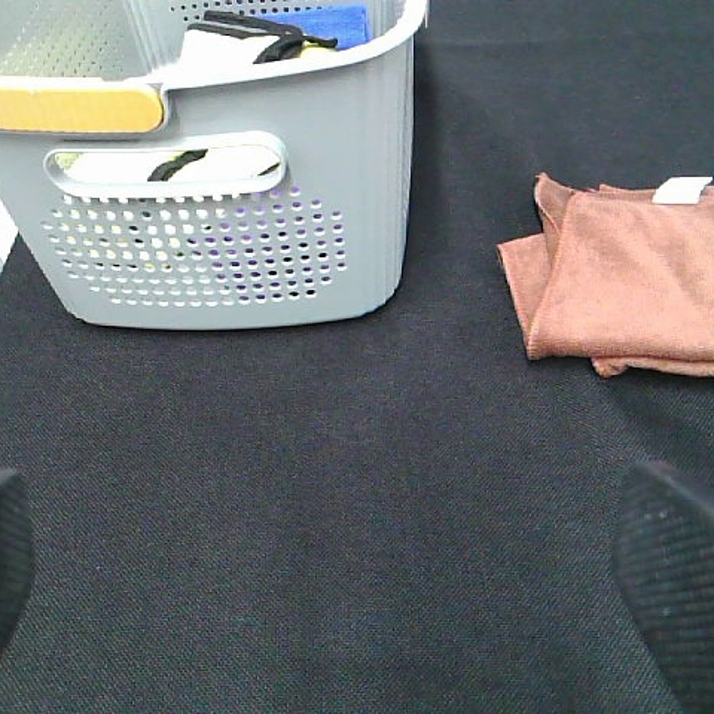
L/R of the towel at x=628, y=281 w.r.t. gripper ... Right.
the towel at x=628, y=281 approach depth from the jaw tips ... 28.4 centimeters.
